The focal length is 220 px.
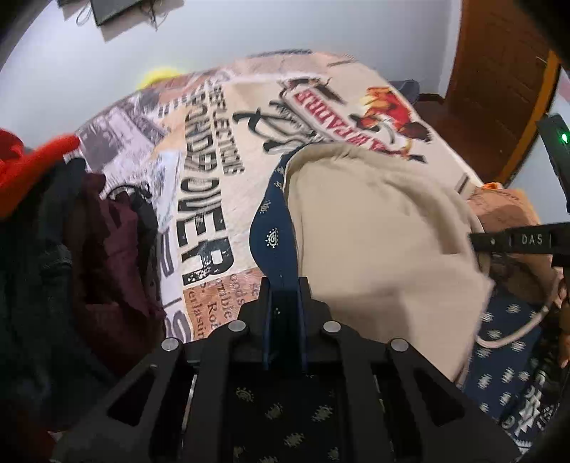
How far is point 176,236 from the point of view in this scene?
0.511ft

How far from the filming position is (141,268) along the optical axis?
0.139 meters

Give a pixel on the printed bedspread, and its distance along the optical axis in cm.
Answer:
(213, 177), 20.6 cm

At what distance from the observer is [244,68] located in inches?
12.19

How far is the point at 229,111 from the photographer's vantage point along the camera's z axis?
28.4 centimetres

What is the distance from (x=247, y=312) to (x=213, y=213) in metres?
0.099

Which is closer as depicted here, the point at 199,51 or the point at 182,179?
the point at 182,179

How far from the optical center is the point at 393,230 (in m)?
0.133

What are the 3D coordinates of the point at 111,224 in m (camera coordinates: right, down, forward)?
(-0.131, -0.004, 0.126)

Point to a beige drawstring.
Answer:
[514, 338]

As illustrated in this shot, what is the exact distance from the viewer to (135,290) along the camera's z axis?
0.119m

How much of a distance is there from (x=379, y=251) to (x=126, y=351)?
0.168 meters

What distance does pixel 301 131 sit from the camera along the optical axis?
28.1 centimetres

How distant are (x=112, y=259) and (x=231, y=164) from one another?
0.531 feet

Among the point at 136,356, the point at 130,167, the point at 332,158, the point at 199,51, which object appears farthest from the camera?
the point at 199,51

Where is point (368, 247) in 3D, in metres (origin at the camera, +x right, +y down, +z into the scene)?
(0.052, 0.012, 0.134)

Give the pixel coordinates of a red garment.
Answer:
(25,167)

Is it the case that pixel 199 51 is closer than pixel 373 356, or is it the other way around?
pixel 373 356

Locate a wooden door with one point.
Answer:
(499, 71)

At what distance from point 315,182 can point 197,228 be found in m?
0.100

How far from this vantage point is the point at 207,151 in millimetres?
260
